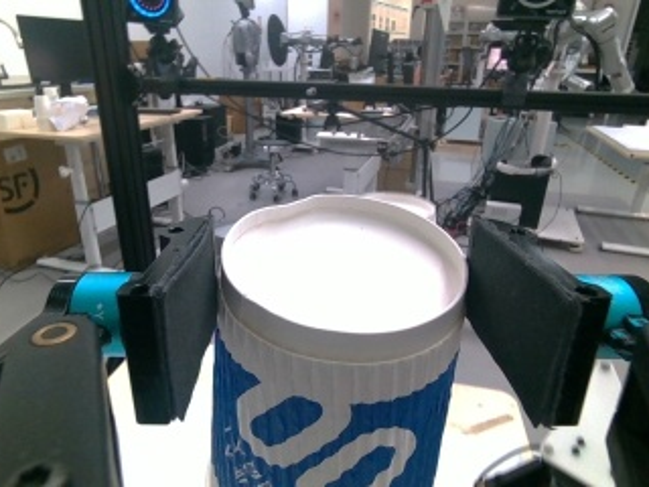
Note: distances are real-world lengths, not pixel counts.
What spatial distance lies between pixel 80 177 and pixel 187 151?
6.914ft

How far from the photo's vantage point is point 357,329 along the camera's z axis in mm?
76

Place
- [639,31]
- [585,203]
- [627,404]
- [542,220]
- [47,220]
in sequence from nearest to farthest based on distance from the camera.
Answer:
[627,404], [47,220], [542,220], [585,203], [639,31]

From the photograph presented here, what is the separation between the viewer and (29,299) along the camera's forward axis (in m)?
1.938

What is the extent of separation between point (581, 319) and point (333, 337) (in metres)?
0.038

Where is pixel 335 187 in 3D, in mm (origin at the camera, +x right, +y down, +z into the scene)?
(85, -445, 3530)

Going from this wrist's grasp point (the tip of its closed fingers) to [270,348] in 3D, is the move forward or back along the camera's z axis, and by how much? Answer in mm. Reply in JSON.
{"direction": "back", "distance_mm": 35}

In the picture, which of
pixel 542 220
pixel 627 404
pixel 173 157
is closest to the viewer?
pixel 627 404

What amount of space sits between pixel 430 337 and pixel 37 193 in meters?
2.627

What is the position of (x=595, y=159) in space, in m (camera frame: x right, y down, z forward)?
(2.861, -0.892, 4.778)

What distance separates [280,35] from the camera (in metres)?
4.594

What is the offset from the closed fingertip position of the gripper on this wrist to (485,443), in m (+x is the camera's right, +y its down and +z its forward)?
(0.194, 0.239, 0.437)

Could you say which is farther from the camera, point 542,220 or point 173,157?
point 542,220

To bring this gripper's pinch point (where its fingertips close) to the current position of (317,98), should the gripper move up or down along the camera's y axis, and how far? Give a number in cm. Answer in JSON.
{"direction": "up", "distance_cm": 35.3}

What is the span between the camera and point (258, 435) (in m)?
0.086

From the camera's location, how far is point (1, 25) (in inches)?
110.84

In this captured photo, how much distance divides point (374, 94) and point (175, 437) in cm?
81.1

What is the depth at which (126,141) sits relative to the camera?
122.5 cm

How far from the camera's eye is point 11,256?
2145 mm

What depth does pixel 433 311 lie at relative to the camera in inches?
3.47

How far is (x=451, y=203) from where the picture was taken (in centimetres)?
303.8

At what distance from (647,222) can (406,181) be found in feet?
5.483

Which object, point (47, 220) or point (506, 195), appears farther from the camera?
point (506, 195)

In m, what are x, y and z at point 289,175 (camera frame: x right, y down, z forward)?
(-0.307, -0.581, 3.763)

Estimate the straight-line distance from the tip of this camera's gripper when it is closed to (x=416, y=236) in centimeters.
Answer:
2.2

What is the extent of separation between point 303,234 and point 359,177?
2810mm

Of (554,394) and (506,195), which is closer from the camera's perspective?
(554,394)
